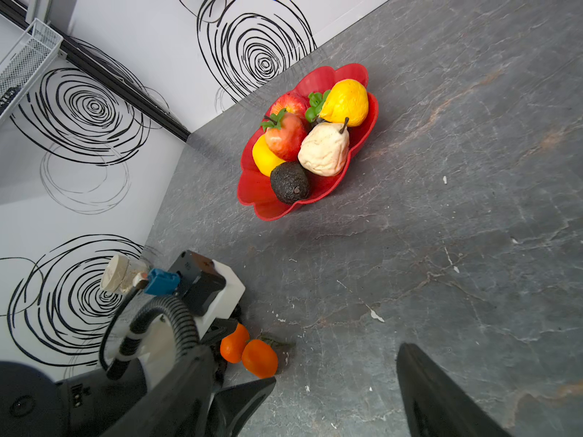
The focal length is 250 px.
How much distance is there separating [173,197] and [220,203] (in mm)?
271

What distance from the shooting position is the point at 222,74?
0.712 metres

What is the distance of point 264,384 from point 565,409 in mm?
213

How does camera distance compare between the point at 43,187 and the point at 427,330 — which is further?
the point at 43,187

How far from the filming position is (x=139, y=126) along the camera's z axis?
83.0 centimetres

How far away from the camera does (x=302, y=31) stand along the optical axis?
56.2 centimetres

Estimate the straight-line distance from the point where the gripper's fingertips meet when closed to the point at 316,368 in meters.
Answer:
0.196

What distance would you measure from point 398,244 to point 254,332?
217 mm

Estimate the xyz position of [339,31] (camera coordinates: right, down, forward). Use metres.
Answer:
(0.109, -0.393, 0.541)

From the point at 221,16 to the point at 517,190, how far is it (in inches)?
26.45

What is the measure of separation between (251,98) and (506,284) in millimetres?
654

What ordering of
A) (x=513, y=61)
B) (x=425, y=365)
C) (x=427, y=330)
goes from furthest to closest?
1. (x=513, y=61)
2. (x=427, y=330)
3. (x=425, y=365)

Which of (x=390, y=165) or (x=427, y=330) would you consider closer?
(x=427, y=330)

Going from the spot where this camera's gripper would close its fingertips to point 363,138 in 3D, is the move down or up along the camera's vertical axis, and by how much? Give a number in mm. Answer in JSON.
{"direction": "up", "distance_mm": 135}

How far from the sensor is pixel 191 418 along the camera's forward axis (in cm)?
8.1

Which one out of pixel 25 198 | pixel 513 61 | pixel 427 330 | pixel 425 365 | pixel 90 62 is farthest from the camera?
pixel 90 62

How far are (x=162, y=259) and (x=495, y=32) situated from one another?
71.5 cm

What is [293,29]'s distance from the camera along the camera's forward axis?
56.5 centimetres

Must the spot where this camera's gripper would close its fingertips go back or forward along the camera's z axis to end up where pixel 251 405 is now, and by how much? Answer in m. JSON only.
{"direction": "forward", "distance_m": 0.120}

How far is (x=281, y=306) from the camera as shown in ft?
1.062

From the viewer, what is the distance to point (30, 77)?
1.929 ft

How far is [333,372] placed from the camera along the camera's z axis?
247 millimetres

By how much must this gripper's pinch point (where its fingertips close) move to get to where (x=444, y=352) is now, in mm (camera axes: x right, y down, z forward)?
(122, 53, 101)

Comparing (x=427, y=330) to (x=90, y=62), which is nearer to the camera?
(x=427, y=330)

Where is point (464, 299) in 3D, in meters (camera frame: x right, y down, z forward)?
(0.147, 0.064, 0.200)

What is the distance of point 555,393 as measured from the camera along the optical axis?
15.1cm

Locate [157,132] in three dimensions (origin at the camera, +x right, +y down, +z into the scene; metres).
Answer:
(-0.461, -0.278, 0.872)
